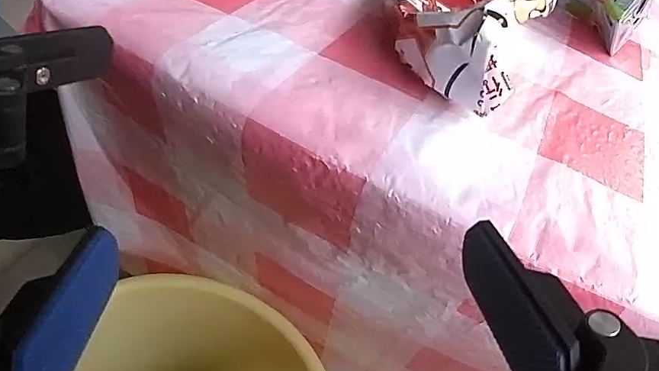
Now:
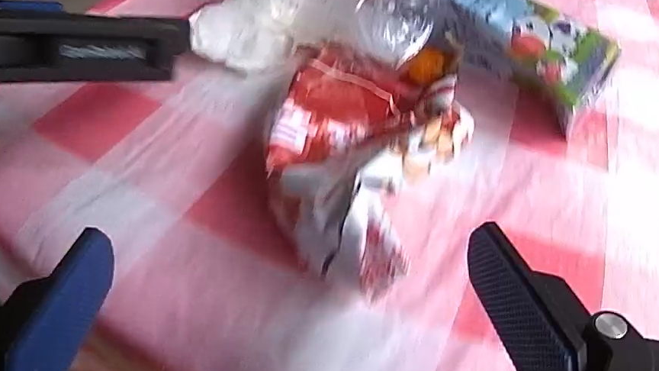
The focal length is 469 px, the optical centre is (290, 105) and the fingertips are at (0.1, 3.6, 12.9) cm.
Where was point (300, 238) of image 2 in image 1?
[431, 61]
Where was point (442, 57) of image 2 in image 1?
out of view
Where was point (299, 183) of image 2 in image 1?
[434, 17]
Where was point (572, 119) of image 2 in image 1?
[615, 38]
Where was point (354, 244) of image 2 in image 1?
[482, 56]
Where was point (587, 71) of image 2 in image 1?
out of view
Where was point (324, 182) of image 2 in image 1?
[457, 15]
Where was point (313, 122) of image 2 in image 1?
out of view
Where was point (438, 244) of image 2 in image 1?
[520, 99]
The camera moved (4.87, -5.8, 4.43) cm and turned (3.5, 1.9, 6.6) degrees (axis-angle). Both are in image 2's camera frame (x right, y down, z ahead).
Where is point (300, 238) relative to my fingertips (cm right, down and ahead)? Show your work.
Same point in image 1: (431, 61)
Lens distortion: small
Corrected for the turn = (431, 61) rotated by (-3.5, -1.9, -6.6) degrees = (409, 75)
Shift in y = 75 - 238 = -163 px
Pixels from centre = 75 - 105 = -30 px
Depth = (focal length * move down - pixels from centre * move ahead) / shift = (469 * (-5.8) - (-30) * 4.43) / (-163) = (-2720.2 - (-132.9)) / (-163) = -2587.3 / (-163) = 15.9 cm
Right of the camera = (x - centre x) * depth / focal length = (300 - 290) * 15.9 / 469 = 0.3 cm
Down from the camera = (y - centre y) * depth / focal length = (238 - 105) * 15.9 / 469 = 4.5 cm
Offset = (right, down, depth) - fingertips = (0.3, 4.5, 15.9) - (0.1, 3.6, 12.9) = (0.2, 0.9, 3.0) cm
Between the fingers? no
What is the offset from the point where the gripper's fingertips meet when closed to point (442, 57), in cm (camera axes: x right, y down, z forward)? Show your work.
Same point in image 1: out of view, so can't triangulate
Estimated depth: about 24.6 cm
Right of the camera: about 8.3 cm
Down from the camera: about -2.6 cm
Offset = (right, down, depth) - fingertips = (8.3, -2.6, 24.6) - (0.1, 3.6, 12.9) = (8.2, -6.2, 11.7) cm
Between the fingers? no
